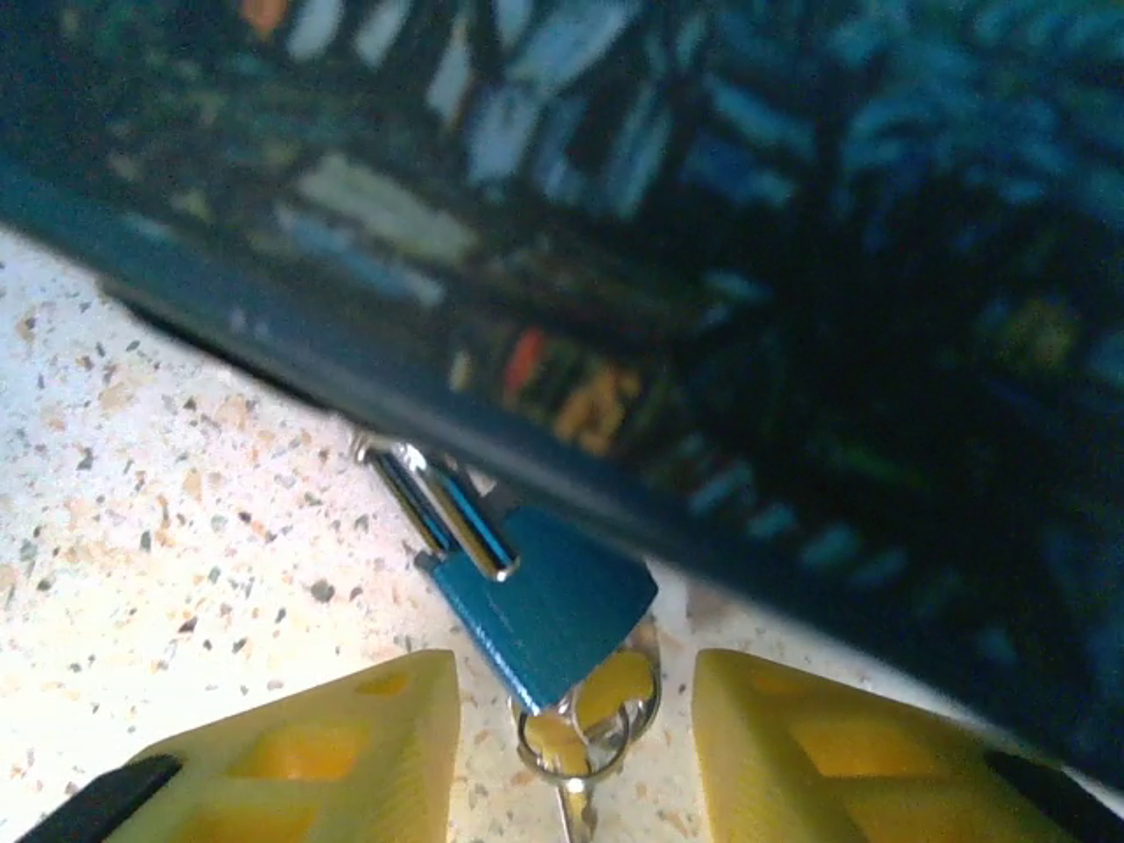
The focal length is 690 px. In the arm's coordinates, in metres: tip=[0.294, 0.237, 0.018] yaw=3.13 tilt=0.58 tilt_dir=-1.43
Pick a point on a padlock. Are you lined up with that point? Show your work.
Padlock: pixel (547, 606)
Spot straight below the gripper: (574, 683)
Offset right in the image ~ -0.003 m
Offset up in the image ~ 0.012 m
Image right, in the arm's axes = (cos(yaw), sin(yaw)) = (cos(3.13), sin(3.13)) = (-1.000, 0.012)
Image up, in the arm's axes = (-sin(yaw), cos(yaw)) = (-0.012, -1.000)
Move = offset right * image right + offset up * image up = -0.003 * (-1.000, 0.012) + 0.012 * (-0.012, -1.000) = (0.003, -0.012) m
New position = tip + move = (0.294, 0.237) + (0.003, -0.012) = (0.297, 0.225) m
Distance to move = sqrt(0.003**2 + (-0.012)**2) = 0.012 m
Lined up (within 0.02 m)? 0.012 < 0.02, so yes
